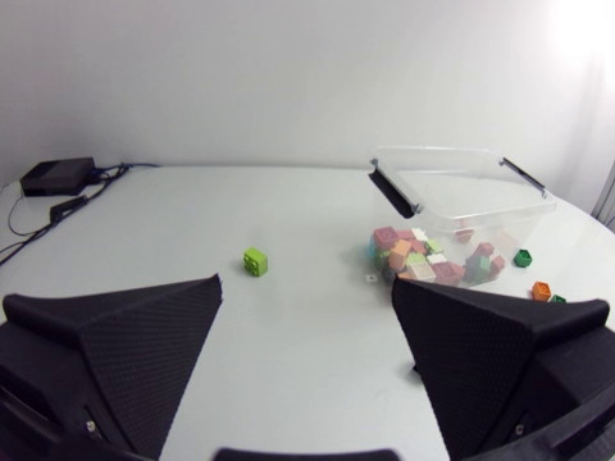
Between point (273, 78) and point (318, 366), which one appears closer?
point (318, 366)

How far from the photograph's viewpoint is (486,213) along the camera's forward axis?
281 mm

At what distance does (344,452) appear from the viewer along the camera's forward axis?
0.24 metres

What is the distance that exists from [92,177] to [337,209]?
63.2 cm

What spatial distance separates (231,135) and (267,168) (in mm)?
125

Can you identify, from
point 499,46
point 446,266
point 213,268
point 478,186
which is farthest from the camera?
point 499,46

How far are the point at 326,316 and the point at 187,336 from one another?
12.44 inches

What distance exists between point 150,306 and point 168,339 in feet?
0.05

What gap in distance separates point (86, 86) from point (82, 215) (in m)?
0.36

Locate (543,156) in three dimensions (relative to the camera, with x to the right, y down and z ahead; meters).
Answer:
(0.841, -0.241, 0.754)

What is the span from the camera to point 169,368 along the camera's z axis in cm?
7.3

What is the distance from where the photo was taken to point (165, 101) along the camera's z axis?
60.3 centimetres

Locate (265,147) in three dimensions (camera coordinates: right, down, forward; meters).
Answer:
(-0.105, -0.207, 0.706)

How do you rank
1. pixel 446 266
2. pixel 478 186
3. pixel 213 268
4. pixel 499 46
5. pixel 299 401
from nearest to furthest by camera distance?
1. pixel 299 401
2. pixel 446 266
3. pixel 213 268
4. pixel 478 186
5. pixel 499 46

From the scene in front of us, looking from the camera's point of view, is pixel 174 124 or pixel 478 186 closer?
pixel 478 186

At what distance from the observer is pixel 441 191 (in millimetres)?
472

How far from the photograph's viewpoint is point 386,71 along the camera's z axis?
0.59 metres

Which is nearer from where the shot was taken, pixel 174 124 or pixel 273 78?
pixel 273 78

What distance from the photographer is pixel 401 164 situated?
424mm

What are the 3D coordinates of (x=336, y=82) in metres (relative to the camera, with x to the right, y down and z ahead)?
(0.068, -0.343, 0.611)

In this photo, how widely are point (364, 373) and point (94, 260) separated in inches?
18.48

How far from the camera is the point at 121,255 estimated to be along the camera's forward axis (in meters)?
0.43

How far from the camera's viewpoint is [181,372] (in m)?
0.08
